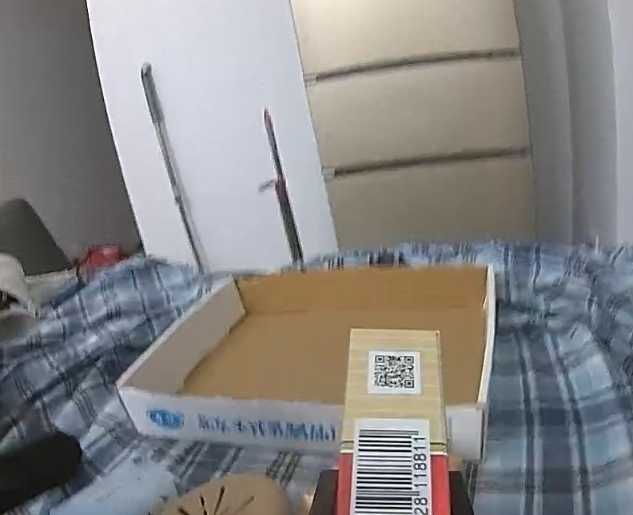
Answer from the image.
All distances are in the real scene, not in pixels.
the spot at pixel 43,35 distance from the spot at pixel 159,195: 2.1 meters
depth at the spot at pixel 43,35: 2.9 meters
measured depth of the spot at pixel 57,18: 3.0 meters
the spot at pixel 404,80 z-depth: 1.1 meters
the spot at pixel 513,201 range from camera: 1.1 meters
the spot at pixel 110,198 compared to the spot at pixel 392,460, nearer: the spot at pixel 392,460
range to the spot at pixel 159,195: 1.9 meters
